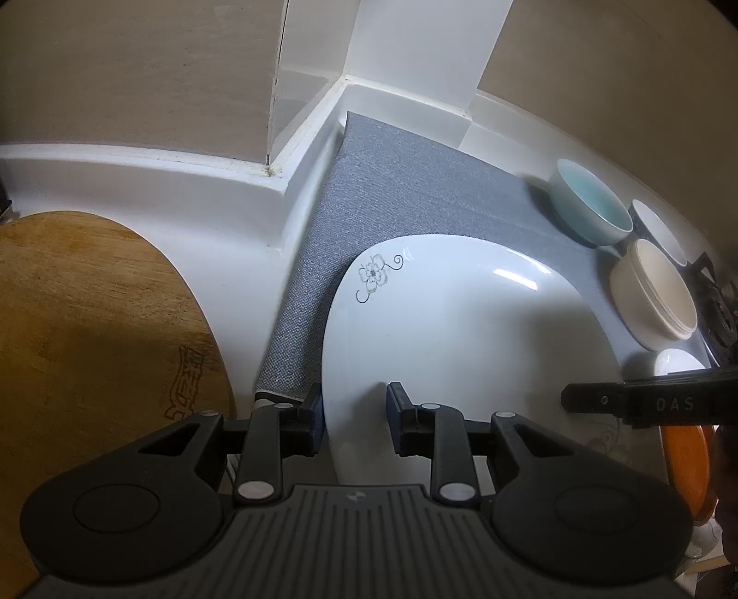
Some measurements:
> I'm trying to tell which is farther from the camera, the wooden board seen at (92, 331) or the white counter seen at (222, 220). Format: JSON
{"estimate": "white counter"}
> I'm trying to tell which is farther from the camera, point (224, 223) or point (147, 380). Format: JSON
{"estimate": "point (224, 223)"}
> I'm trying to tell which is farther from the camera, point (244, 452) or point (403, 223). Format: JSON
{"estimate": "point (403, 223)"}
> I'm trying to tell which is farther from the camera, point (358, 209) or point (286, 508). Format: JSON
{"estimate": "point (358, 209)"}
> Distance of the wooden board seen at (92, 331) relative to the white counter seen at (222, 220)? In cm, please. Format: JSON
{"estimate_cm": 10.7}
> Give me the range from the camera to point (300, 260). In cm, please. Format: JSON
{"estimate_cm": 21.2}
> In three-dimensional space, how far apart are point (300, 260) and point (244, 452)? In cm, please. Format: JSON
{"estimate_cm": 15.4}
